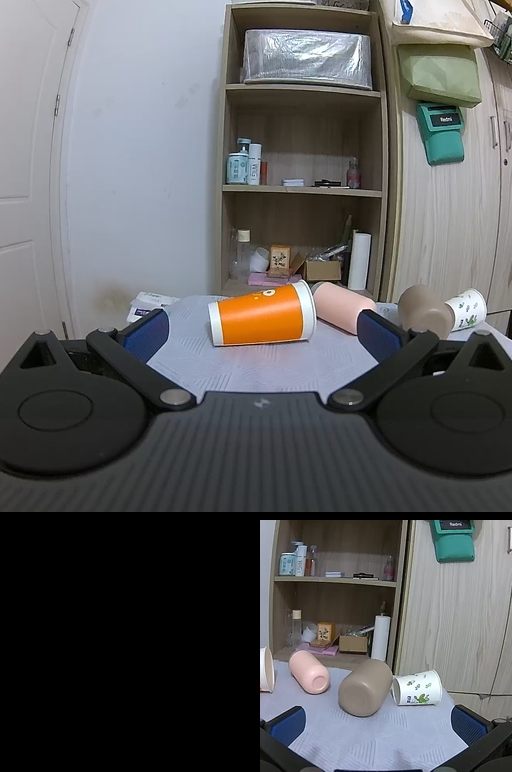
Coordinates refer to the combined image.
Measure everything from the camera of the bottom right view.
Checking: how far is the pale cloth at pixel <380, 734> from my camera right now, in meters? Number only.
0.329
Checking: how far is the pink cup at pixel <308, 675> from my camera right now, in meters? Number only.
0.405
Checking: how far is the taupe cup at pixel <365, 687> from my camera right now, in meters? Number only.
0.346
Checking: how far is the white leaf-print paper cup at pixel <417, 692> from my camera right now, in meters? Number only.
0.401
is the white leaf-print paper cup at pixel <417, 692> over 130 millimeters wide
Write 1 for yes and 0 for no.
0
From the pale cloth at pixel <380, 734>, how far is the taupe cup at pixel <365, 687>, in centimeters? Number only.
7.6
